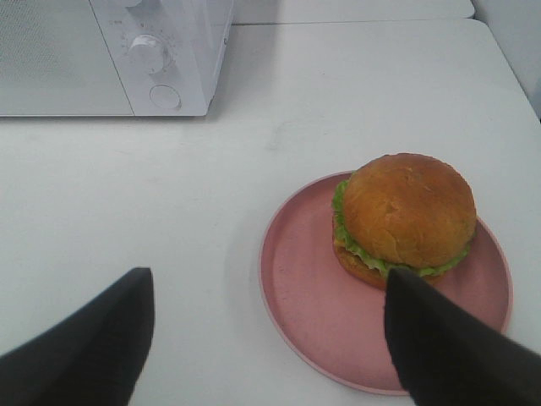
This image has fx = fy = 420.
Seen from the camera, the spot at pixel (422,225) lies at a depth of 315 mm.
Seen from the camera, the pink plate at (301,287) lies at a depth of 377 mm.
Seen from the camera, the burger at (406,216) lies at a depth of 320 mm.
Seen from the camera, the spot at pixel (47,218) lies at a depth of 450 mm.
Seen from the camera, the spot at pixel (220,60) lies at a depth of 584 mm.
Seen from the camera, the spot at pixel (456,251) lies at a depth of 324 mm.
Seen from the camera, the spot at pixel (321,66) lies at a depth of 605 mm.
